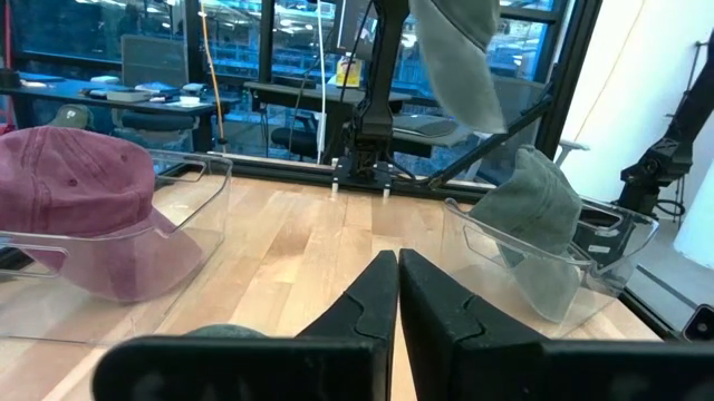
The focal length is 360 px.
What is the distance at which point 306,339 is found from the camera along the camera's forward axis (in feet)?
0.115

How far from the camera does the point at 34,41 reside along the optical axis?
94.93 inches

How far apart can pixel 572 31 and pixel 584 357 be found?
0.780 metres

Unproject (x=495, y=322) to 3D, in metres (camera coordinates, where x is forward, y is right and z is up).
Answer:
(0.063, 0.024, -0.020)

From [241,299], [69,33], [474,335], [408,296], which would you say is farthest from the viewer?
[69,33]

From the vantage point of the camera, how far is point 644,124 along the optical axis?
8.301 ft

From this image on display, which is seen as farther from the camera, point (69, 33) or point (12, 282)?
point (69, 33)

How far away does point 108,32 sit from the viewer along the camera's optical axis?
7.982ft

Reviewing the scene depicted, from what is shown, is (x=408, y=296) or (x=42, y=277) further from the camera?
(x=42, y=277)

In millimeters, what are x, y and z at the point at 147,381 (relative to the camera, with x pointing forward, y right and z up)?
(36, -21, -18)

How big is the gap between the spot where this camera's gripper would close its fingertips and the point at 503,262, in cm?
30.4

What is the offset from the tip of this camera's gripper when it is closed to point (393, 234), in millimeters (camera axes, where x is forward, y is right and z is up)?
(466, 42, -28)

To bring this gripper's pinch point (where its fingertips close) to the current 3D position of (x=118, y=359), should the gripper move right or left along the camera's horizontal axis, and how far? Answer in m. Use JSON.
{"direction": "left", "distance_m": 0.034}

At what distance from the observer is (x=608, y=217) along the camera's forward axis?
1.755ft

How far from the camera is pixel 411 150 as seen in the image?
109.6 centimetres

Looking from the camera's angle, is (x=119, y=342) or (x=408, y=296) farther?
(x=119, y=342)

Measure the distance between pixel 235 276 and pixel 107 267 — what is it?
128mm

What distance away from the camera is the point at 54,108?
5.268 feet

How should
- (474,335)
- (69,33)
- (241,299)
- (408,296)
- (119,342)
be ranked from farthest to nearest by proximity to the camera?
(69,33)
(241,299)
(119,342)
(408,296)
(474,335)

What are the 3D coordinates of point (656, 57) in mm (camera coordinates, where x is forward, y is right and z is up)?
(2377, 1972, 983)

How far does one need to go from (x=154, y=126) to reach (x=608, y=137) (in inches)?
115.17

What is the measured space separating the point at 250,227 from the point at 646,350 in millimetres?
540

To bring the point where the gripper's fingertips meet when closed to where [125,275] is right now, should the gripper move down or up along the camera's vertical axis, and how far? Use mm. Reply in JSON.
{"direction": "down", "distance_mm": 47}

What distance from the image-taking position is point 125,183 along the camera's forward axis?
0.358 meters

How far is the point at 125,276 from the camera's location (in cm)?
33.1

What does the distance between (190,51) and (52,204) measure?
7.834 feet

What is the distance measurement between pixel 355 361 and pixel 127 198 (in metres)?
0.381
